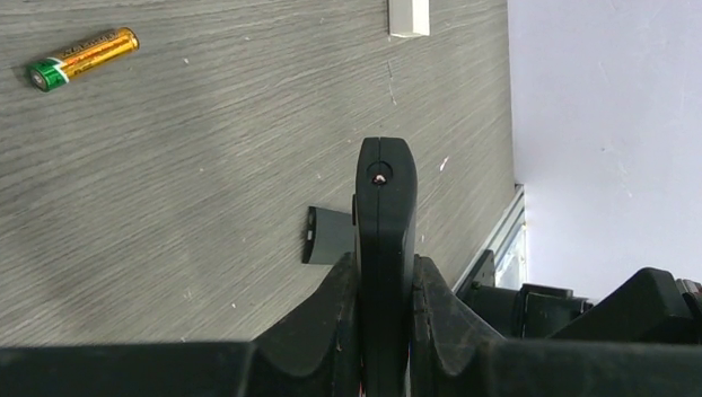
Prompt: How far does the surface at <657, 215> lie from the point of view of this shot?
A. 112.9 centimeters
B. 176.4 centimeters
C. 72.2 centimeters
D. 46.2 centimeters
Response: C

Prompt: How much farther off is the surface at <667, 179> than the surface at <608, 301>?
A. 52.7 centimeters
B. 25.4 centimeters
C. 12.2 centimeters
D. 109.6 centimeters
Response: A

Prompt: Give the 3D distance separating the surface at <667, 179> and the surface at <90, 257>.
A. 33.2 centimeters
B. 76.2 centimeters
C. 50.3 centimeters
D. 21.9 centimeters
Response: B

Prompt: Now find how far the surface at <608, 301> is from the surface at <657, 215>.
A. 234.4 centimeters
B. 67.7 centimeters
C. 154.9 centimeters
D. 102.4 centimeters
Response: B

